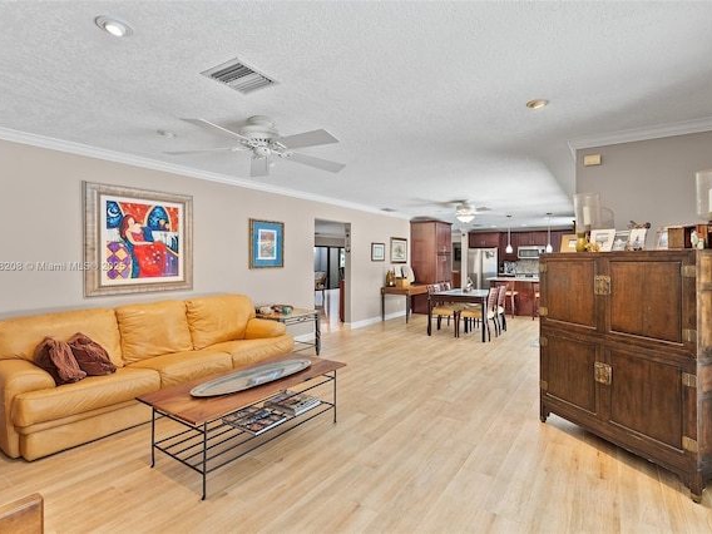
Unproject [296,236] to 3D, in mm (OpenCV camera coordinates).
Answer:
(-931, -485, 5973)

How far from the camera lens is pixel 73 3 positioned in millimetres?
1625

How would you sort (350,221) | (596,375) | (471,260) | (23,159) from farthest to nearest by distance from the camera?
(471,260), (350,221), (23,159), (596,375)

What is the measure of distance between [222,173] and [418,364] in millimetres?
3412

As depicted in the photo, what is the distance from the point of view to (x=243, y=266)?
513 centimetres

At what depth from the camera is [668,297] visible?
221 centimetres

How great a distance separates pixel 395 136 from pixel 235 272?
9.43 feet

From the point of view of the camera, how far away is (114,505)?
2.09 meters

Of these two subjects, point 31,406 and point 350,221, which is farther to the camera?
point 350,221

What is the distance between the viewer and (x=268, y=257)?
5.49m

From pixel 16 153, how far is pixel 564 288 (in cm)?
459

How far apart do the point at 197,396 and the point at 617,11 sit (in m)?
2.97

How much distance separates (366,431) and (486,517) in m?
1.15

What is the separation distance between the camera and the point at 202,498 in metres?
2.13

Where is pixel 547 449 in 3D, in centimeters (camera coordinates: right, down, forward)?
(136, 129, 264)

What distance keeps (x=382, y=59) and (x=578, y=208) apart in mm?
2043

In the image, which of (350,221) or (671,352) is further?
(350,221)

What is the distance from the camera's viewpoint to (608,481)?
2.23 meters

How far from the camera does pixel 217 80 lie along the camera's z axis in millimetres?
2303

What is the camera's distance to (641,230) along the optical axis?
2609mm

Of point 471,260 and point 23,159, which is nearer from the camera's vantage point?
point 23,159

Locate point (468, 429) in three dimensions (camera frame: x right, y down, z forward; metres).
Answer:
(0.89, 1.29, 2.96)

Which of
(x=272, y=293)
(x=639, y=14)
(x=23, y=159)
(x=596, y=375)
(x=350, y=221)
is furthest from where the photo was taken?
(x=350, y=221)
